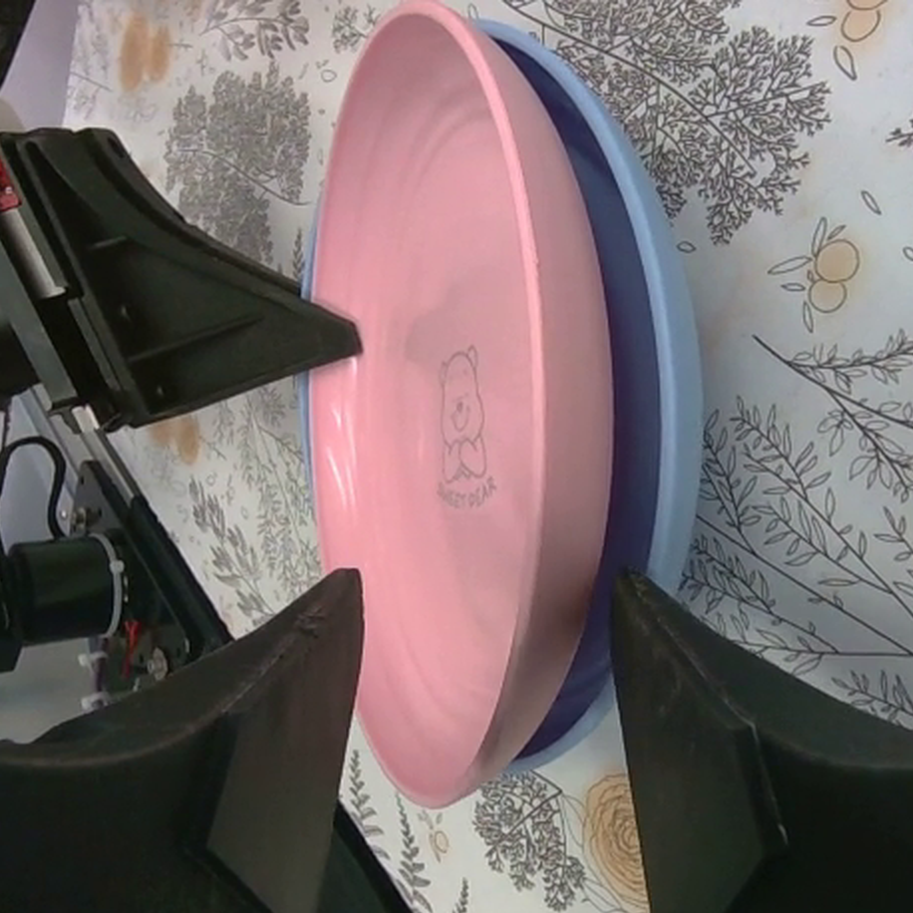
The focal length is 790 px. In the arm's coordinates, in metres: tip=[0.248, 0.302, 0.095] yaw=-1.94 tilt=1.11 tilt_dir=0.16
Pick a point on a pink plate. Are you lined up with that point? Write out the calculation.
Pink plate: pixel (463, 437)
Spot straight below the gripper: (707, 561)
Offset right in the picture ≈ -0.067 m
Offset up in the picture ≈ 0.035 m
Picture right, in the arm's axes = (cos(yaw), sin(yaw)) = (cos(-1.94), sin(-1.94)) = (-0.361, -0.933)
Picture up, in the arm's axes = (-sin(yaw), cos(yaw)) = (0.933, -0.361)
Move = offset right · picture right + offset up · picture up = -0.067 · (-0.361, -0.933) + 0.035 · (0.933, -0.361) = (0.057, 0.050) m
New position = tip + move = (0.248, 0.302) + (0.057, 0.050) = (0.305, 0.352) m
Distance to move = √(0.057² + 0.050²) = 0.076 m
Lined up (within 0.02 m)? 0.076 ≥ 0.02, so no
